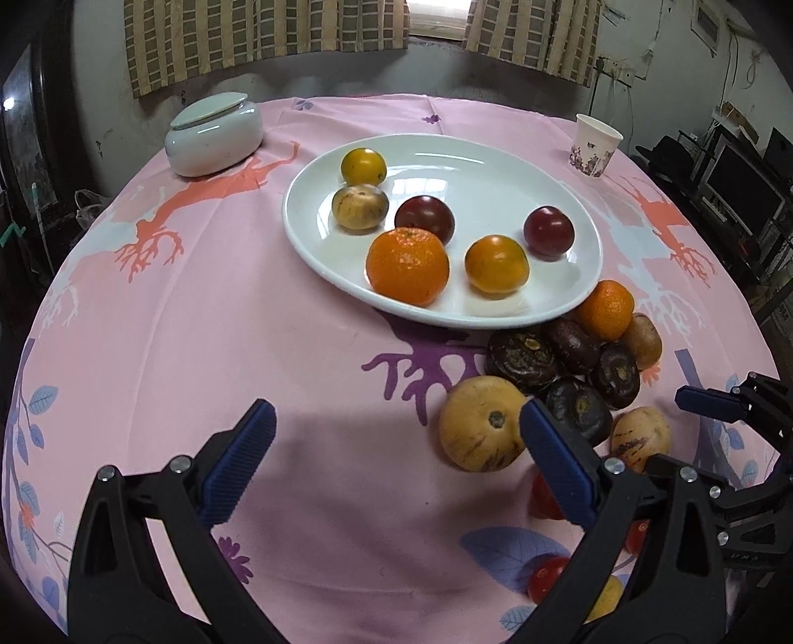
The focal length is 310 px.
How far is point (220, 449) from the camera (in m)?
0.074
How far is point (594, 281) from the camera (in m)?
0.169
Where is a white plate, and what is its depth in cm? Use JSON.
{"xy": [491, 188], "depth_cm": 28.0}
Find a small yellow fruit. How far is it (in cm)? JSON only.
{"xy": [362, 164], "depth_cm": 23.7}
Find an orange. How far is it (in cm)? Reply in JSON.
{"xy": [406, 260], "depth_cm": 15.6}
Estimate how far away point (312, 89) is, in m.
0.764
